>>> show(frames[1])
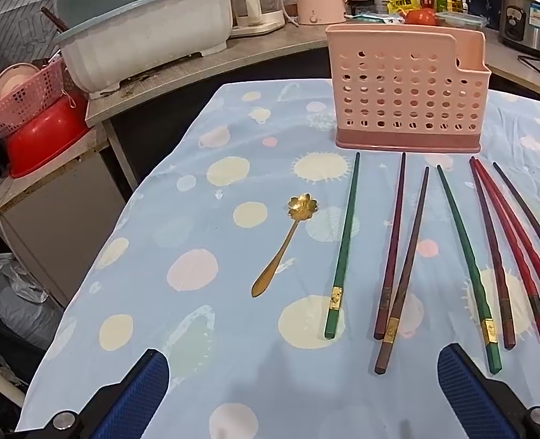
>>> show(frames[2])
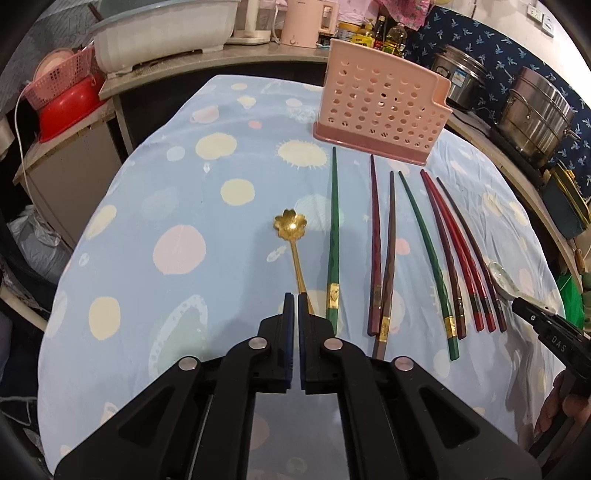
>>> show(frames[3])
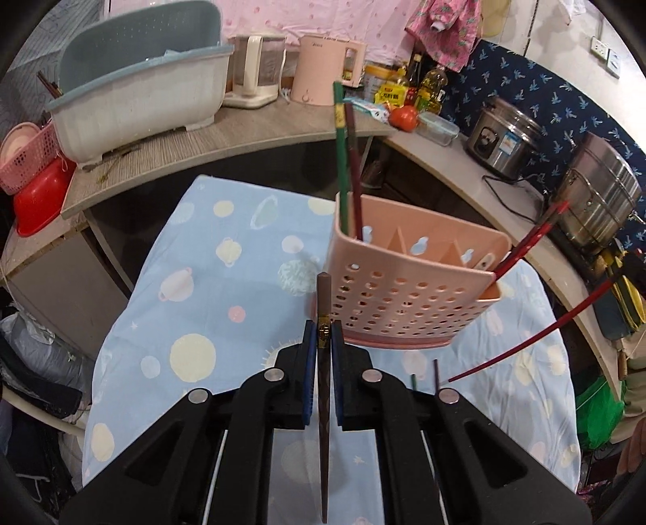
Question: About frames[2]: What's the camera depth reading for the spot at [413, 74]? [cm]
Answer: 19.5 cm

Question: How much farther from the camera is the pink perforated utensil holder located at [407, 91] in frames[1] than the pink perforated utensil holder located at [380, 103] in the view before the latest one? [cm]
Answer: 8.2 cm

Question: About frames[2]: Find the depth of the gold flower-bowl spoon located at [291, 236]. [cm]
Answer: 19.5 cm

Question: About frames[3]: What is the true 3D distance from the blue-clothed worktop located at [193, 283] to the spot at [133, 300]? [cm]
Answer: 8.8 cm

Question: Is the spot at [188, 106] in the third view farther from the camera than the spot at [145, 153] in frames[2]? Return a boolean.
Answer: true

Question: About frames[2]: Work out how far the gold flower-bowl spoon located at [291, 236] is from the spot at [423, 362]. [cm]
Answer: 15.5 cm

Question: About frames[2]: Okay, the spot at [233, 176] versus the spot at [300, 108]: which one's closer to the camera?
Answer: the spot at [233, 176]

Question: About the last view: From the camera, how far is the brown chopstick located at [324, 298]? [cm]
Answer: 11.8 cm

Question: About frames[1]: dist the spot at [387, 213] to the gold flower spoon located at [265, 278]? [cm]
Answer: 13.0 cm

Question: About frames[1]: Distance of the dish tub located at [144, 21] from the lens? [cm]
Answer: 56.9 cm

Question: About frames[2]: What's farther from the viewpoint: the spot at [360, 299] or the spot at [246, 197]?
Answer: the spot at [246, 197]

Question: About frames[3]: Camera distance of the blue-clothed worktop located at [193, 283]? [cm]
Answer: 27.4 cm

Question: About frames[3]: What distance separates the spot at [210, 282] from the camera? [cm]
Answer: 28.2 cm

